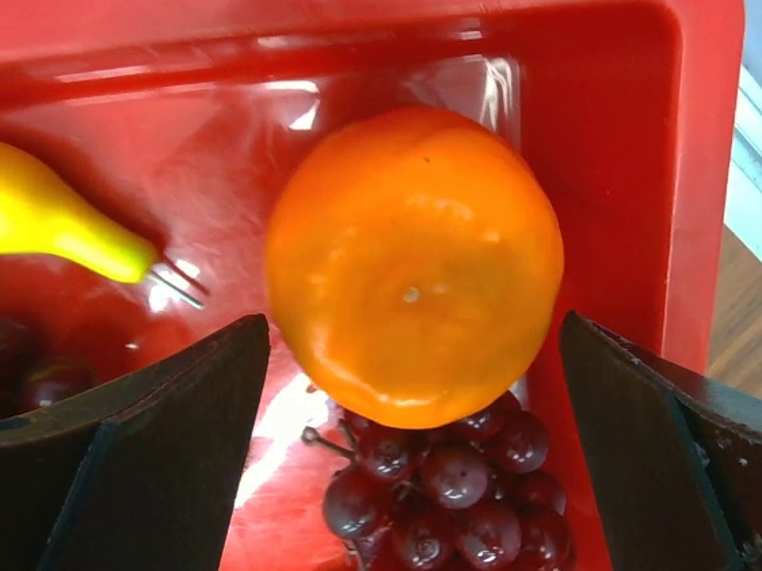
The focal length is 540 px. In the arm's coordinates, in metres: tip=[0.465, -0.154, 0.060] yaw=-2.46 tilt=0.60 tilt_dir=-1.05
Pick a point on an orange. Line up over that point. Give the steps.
Orange: at (414, 252)
Spot straight below the gripper: (412, 326)
Gap right in the image ~ -0.002 m
Gap up in the image ~ 0.028 m
Image right, in the arm's axes = (cos(yaw), sin(yaw)) = (cos(-2.46), sin(-2.46)) = (-0.777, -0.630)
Image up, in the arm's axes = (-sin(yaw), cos(yaw)) = (0.630, -0.777)
Move = gap right * image right + gap up * image up = -0.002 * (-0.777, -0.630) + 0.028 * (0.630, -0.777) = (0.019, -0.020) m
Goal = tip + move = (0.465, -0.154) + (0.019, -0.020) = (0.484, -0.174) m
Length of the move = sqrt(0.019**2 + (-0.020)**2) = 0.028 m
Lined up already (within 0.02 m)? 0.028 >= 0.02, so no
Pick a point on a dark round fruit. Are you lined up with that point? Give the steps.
Dark round fruit: at (453, 471)
Spot straight below the gripper: (412, 326)
Gap right in the image ~ 0.011 m
Gap up in the image ~ -0.046 m
Image right, in the arm's axes = (cos(yaw), sin(yaw)) = (cos(-2.46), sin(-2.46)) = (-0.777, -0.630)
Image up, in the arm's axes = (-sin(yaw), cos(yaw)) = (0.630, -0.777)
Move = gap right * image right + gap up * image up = 0.011 * (-0.777, -0.630) + (-0.046) * (0.630, -0.777) = (-0.038, 0.029) m
Goal = tip + move = (0.465, -0.154) + (-0.038, 0.029) = (0.427, -0.125) m
Length of the move = sqrt((-0.038)**2 + 0.029**2) = 0.048 m
Lined up (within 0.02 m)? 0.048 >= 0.02, so no
